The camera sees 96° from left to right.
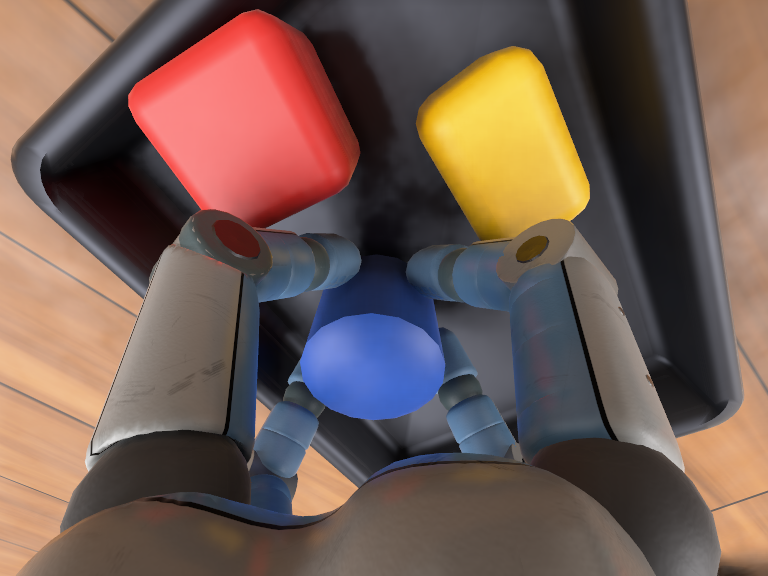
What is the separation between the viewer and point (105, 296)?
19.6cm

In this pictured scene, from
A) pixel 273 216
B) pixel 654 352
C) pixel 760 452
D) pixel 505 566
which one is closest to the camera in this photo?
pixel 505 566

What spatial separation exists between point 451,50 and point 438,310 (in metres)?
0.113

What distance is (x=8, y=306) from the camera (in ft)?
0.658

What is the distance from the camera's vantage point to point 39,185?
0.375 ft

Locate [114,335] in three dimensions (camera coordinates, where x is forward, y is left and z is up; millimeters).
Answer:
(210, 163, -29)

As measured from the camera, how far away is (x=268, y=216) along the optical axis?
0.107m

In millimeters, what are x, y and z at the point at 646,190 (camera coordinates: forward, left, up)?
(130, -99, 37)

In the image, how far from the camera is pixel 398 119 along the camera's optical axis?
13.7 cm

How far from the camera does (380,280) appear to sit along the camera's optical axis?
5.30 inches

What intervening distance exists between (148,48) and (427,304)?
118mm

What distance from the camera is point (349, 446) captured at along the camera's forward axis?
197 millimetres

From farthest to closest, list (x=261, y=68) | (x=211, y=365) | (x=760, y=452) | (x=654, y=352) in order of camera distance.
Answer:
(x=760, y=452) → (x=654, y=352) → (x=261, y=68) → (x=211, y=365)

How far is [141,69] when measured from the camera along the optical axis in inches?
3.87

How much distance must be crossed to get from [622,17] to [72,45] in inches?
7.65

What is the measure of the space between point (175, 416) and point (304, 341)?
147mm

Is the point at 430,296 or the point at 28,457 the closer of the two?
the point at 430,296

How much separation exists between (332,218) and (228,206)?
2.31 inches

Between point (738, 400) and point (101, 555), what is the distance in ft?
0.755

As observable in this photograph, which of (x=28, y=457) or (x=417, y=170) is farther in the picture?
(x=28, y=457)

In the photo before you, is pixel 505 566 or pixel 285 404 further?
pixel 285 404

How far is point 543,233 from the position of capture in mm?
86

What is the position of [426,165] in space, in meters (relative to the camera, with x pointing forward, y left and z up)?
(0.146, -0.018, 0.051)
